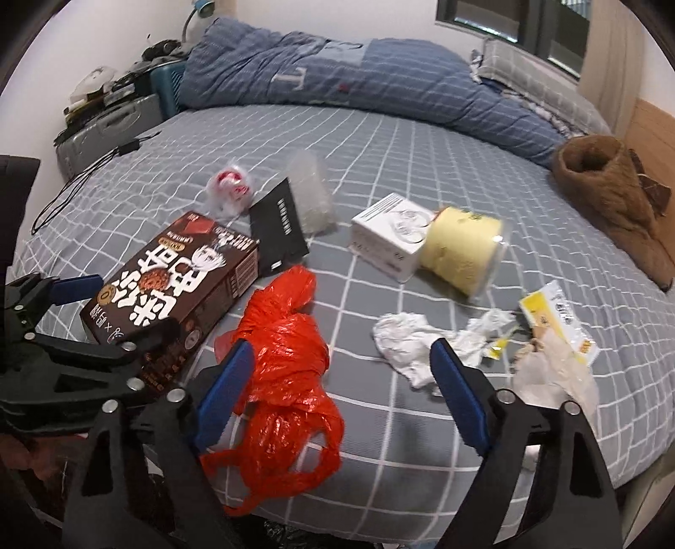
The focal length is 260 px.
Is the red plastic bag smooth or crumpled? Crumpled
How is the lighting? The scene is evenly lit by soft indoor light.
Work out how far the yellow cup at (464,253) is from the camera's viewpoint. (in cm) Round it. 20 centimetres
In terms of distance from the camera, by what margin does the point at (278,228) exceed the crumpled red plastic bag at (287,362)? (in cm) Round it. 12 centimetres
Calculate the distance from the point at (278,228) to the crumpled red plastic bag at (287,362). (in cm) Round it. 16 centimetres
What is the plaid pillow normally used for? Resting the head
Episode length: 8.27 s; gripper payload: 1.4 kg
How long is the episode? 8.27 s
